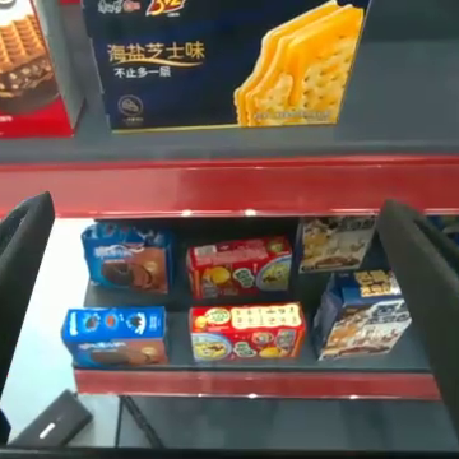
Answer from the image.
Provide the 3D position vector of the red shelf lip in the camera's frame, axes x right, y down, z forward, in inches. [6.7, -1.3, 10.5]
